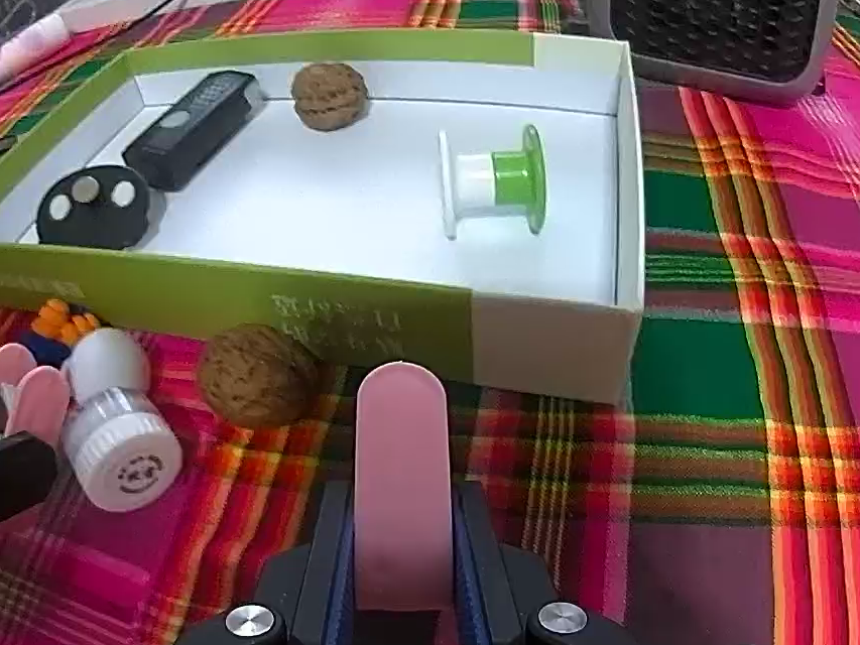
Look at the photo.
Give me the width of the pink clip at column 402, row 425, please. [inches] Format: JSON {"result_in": 0.7}
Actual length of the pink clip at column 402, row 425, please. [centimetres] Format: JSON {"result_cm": 4.7}
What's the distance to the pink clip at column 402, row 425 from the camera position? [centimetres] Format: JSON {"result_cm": 11.5}
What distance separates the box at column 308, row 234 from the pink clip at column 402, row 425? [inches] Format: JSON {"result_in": 4.3}
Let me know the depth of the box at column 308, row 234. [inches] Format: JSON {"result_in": 8.1}
